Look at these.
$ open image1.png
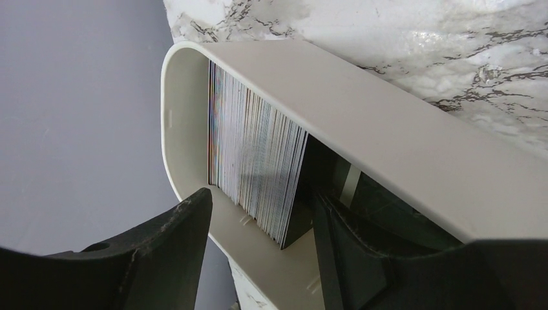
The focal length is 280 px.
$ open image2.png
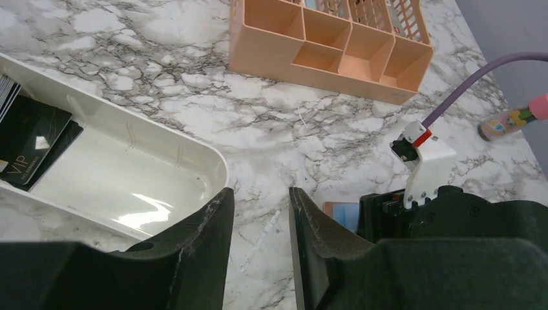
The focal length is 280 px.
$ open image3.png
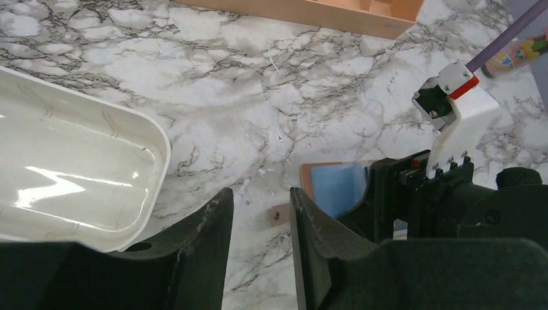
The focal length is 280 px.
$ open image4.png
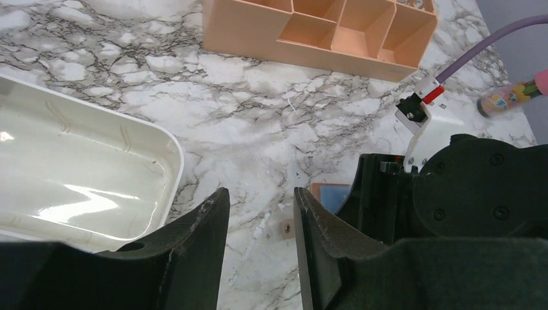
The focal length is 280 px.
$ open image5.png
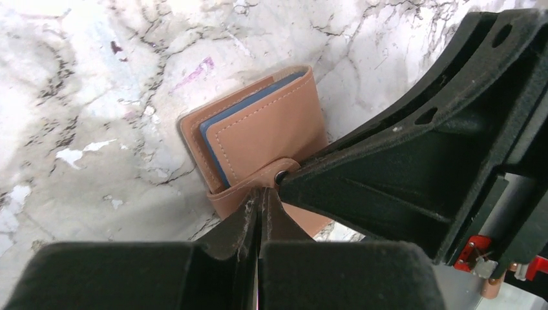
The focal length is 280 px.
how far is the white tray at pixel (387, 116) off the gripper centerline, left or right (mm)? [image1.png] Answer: 51 right
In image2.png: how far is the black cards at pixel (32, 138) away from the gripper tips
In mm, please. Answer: 277
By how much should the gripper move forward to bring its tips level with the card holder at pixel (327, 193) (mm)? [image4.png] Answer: 112
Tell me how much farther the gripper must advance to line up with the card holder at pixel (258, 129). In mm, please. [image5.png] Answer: 21
